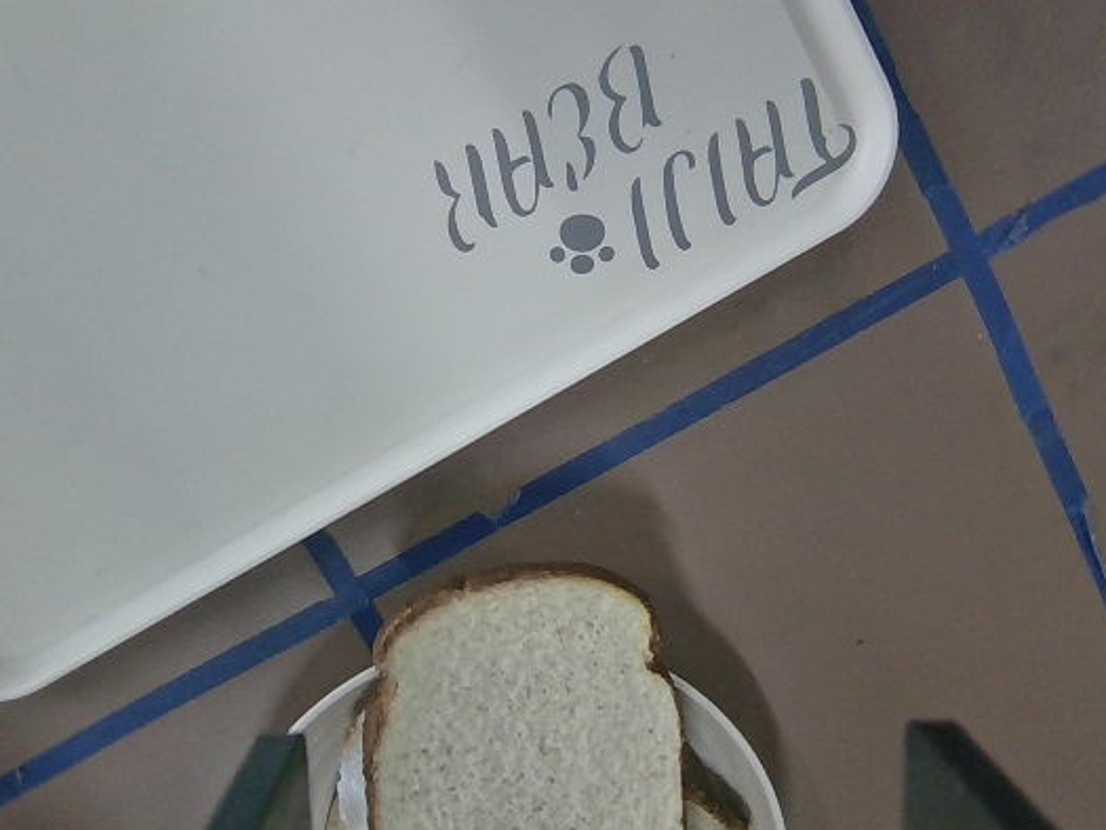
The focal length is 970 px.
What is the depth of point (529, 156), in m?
0.32
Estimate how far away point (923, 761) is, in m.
0.14
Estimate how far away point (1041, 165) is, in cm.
33.3
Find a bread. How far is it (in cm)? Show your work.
Position in the image: (525, 723)
Edge pixels: (365, 735), (681, 735)
Apparent size = 681 - 365 = 316 px
Physical size: about 10.1 cm
Depth = focal length * physical size / apparent size = 970 * 10.1 / 316 = 31.0 cm
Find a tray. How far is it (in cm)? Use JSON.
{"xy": [253, 194], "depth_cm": 31.7}
